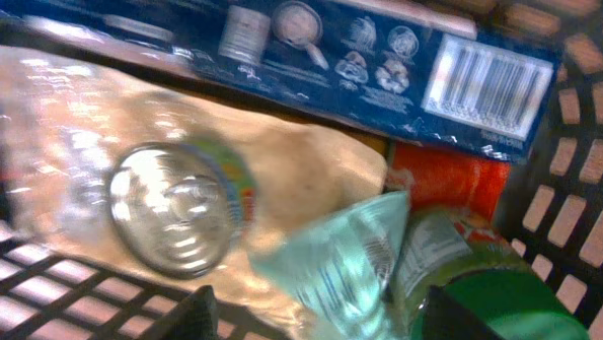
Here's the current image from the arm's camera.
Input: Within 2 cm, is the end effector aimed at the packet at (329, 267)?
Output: No.
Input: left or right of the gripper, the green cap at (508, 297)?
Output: Right.
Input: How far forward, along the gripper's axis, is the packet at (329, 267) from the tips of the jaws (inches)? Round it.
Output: 2 in.
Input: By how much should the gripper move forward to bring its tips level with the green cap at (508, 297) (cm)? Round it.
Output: 2 cm.
